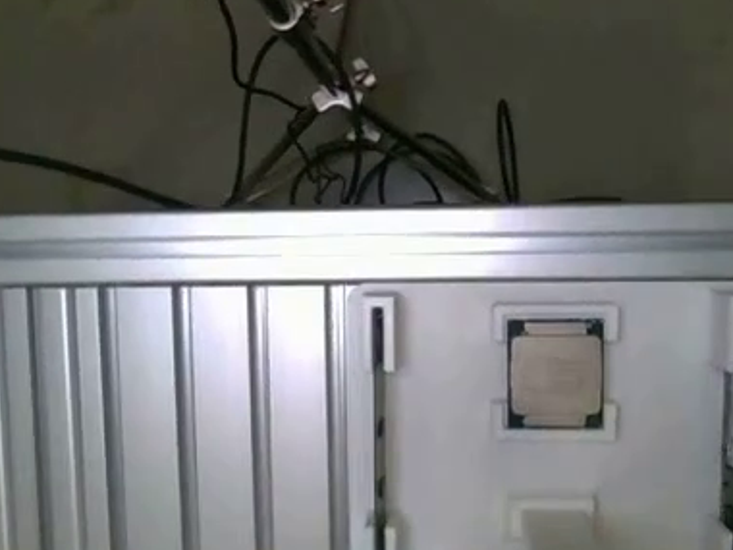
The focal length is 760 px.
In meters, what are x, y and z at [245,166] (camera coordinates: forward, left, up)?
(1.241, 0.195, 0.174)

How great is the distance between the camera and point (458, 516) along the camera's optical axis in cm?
37.2

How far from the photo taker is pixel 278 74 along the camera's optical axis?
1.238 meters

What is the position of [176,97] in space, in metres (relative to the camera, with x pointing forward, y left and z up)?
(1.251, 0.310, 0.289)

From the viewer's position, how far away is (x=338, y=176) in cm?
111.9

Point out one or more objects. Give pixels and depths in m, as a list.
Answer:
- white holder [649,413]: 0.364 m

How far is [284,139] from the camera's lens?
0.944 metres

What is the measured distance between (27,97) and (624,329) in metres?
1.181

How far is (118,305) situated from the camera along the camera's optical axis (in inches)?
15.46

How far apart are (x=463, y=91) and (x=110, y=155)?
1.913ft

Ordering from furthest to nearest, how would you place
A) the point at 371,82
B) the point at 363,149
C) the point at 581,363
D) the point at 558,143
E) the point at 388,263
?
the point at 558,143 > the point at 363,149 > the point at 371,82 > the point at 388,263 > the point at 581,363

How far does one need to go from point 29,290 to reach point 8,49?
3.428 ft

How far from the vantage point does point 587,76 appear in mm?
1202

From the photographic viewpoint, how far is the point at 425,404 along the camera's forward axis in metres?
0.372

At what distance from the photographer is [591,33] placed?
47.41 inches

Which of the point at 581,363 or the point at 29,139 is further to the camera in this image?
the point at 29,139

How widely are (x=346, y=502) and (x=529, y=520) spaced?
9.4 cm

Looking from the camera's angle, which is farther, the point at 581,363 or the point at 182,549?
the point at 182,549
